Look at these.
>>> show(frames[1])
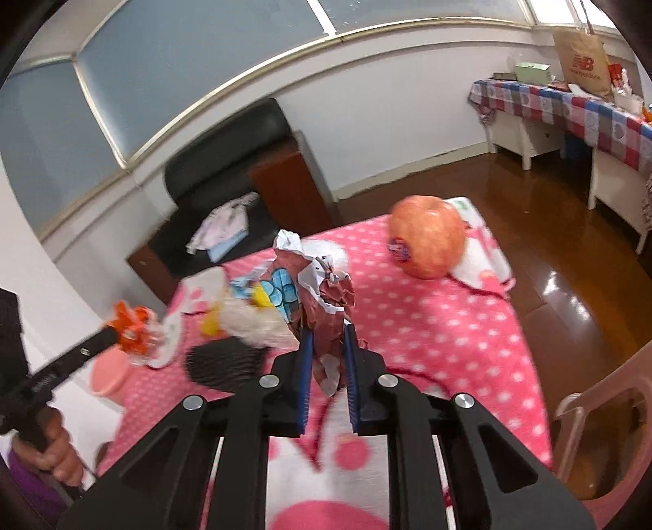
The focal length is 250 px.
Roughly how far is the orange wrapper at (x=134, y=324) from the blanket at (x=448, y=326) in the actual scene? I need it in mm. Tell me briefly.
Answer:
Just about 271 mm.
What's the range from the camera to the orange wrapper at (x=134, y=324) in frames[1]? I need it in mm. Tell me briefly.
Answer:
Roughly 170 mm.
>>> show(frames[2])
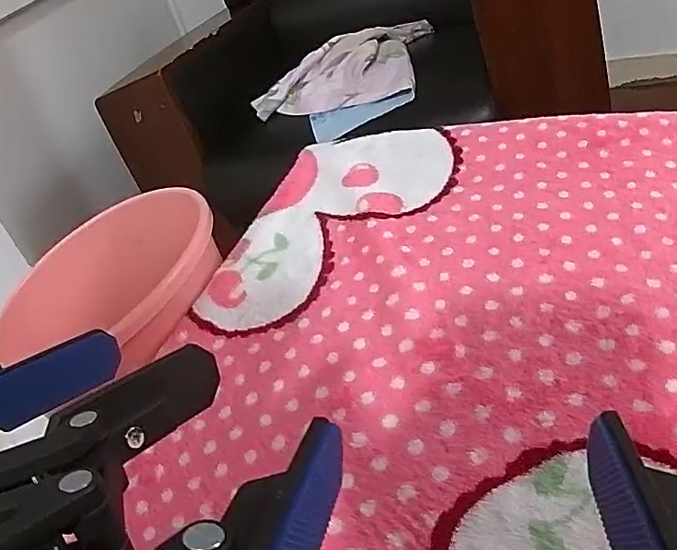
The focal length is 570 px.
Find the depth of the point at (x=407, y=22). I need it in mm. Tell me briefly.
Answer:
It's 1177 mm away.
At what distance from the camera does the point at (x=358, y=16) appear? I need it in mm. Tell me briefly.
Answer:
1204 mm, roughly.
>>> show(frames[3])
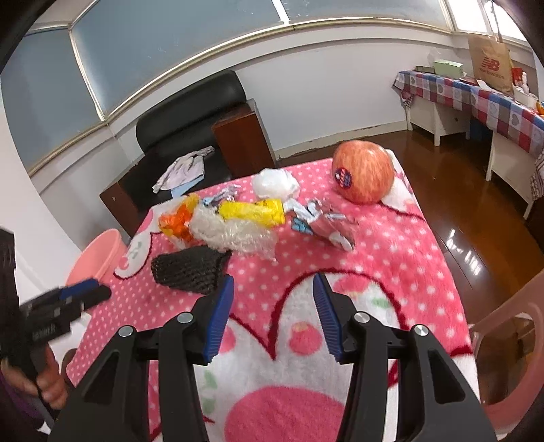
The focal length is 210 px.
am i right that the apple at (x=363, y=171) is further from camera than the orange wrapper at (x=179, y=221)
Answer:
no
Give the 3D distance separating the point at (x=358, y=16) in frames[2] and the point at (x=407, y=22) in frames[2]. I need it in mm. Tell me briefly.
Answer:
Just about 115 mm.
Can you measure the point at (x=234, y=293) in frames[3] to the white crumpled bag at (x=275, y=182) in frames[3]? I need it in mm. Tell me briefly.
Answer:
That's roughly 145 mm.
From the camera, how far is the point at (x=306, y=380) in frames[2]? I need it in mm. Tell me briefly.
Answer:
Estimated at 287 mm.
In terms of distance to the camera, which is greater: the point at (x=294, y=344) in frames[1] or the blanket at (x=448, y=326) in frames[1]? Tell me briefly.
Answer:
Probably the point at (x=294, y=344) in frames[1].
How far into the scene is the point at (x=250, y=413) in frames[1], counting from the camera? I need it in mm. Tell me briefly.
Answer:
Close to 61 mm.
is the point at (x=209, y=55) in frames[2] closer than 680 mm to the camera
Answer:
no
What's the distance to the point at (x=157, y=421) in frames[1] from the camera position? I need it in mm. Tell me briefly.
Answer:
Its depth is about 226 mm.
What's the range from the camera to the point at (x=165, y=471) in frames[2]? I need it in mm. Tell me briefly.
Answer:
Depth: 272 mm.
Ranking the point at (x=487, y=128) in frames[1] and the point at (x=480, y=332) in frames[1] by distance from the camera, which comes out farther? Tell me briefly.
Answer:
My answer is the point at (x=487, y=128) in frames[1].
